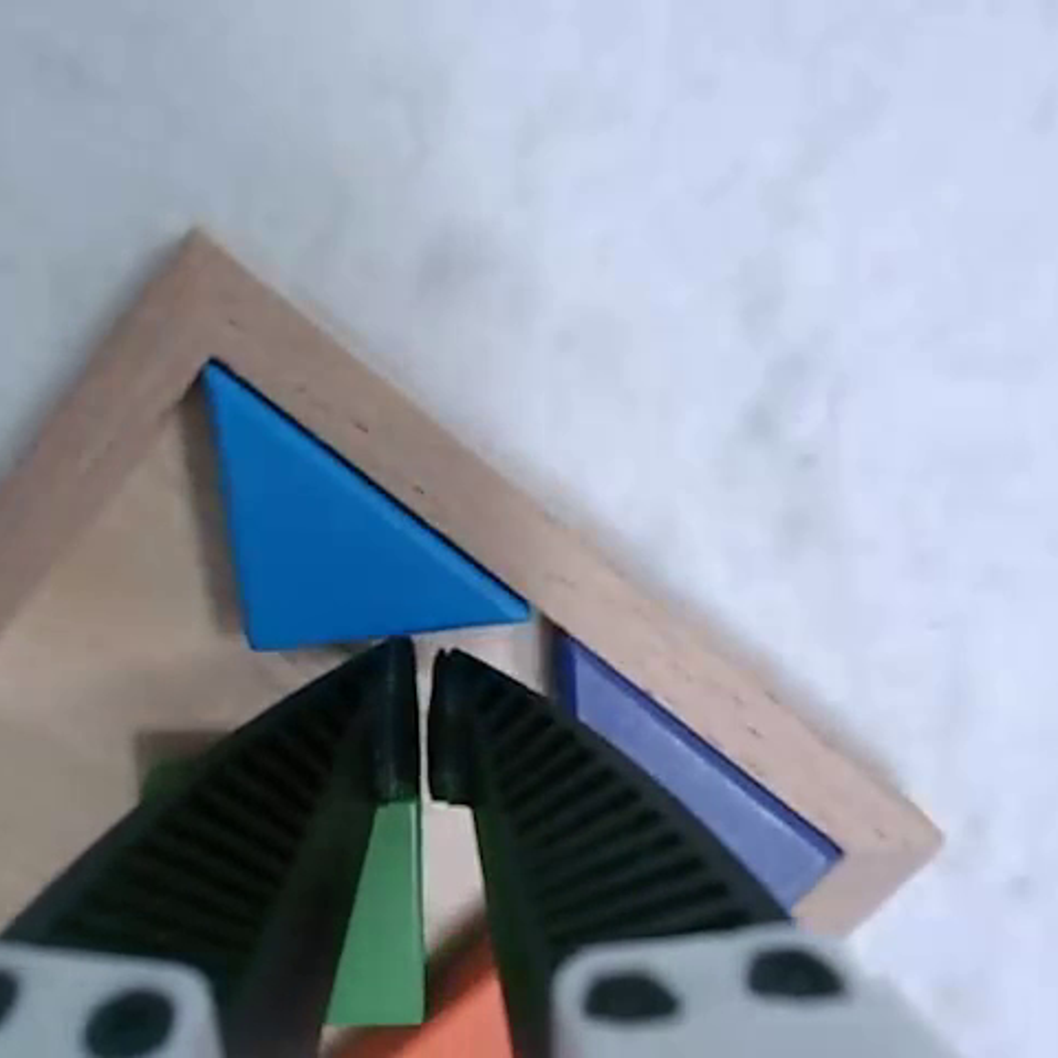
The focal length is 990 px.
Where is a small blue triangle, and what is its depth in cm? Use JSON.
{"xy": [338, 563], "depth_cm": 11.5}
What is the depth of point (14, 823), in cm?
13.2
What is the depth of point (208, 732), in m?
0.129
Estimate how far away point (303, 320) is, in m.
0.111
